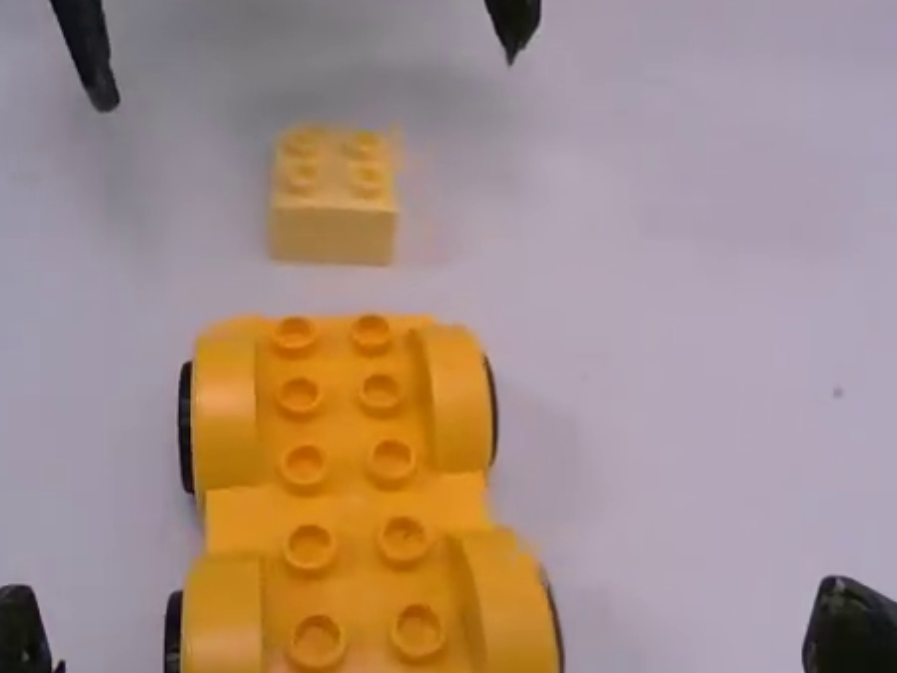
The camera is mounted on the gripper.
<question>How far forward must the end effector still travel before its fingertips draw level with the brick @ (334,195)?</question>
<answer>Approximately 5.0 inches.</answer>
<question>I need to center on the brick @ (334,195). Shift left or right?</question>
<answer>Easy: left.</answer>
